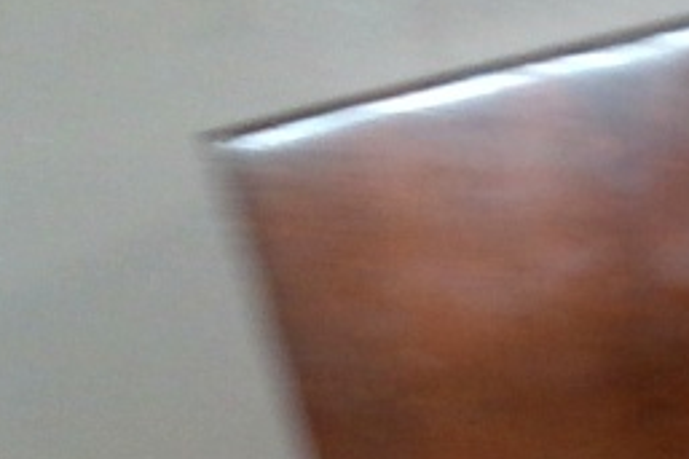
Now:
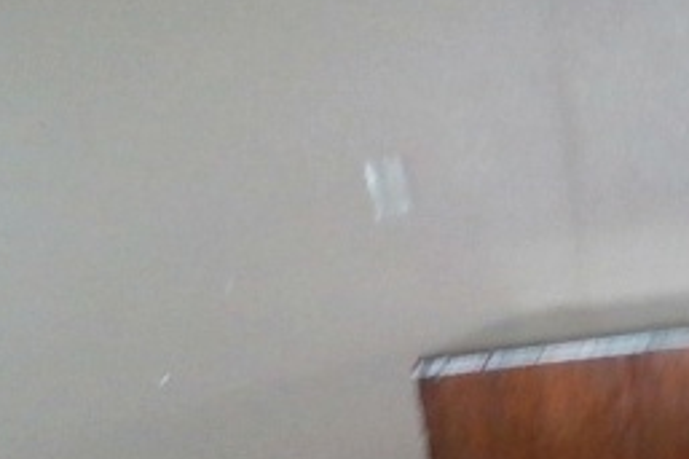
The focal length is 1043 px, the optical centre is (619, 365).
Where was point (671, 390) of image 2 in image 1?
[520, 133]
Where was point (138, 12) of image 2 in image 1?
out of view
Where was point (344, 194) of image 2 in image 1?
[159, 18]
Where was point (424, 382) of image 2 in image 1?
[228, 156]
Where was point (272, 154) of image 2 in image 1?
out of view
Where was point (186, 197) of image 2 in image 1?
out of view
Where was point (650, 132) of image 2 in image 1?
out of view
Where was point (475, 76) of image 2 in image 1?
out of view
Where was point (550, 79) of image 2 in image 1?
out of view
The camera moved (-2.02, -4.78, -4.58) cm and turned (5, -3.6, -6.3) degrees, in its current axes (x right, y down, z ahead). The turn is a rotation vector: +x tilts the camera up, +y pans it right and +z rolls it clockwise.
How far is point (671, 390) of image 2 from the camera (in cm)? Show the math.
Same point in image 1: (520, 133)
Lens distortion: small
Corrected for the turn = (520, 133) rotated by (-5, 3.6, 6.3) degrees = (607, 222)
Disparity in y = 222 − 390 = -168 px
Pixels from centre = 222 − 365 = -143 px
Depth = (focal length × move down − pixels from centre × move ahead) / disparity = (1043 × (-4.78) − (-143) × (-4.58)) / (-168) = (-4985.54 − 654.94) / (-168) = -5640.48 / (-168) = 33.6 cm
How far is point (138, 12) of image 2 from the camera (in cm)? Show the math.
Same point in image 1: out of view, so can't triangulate
Depth by eye ≈ 53.9 cm
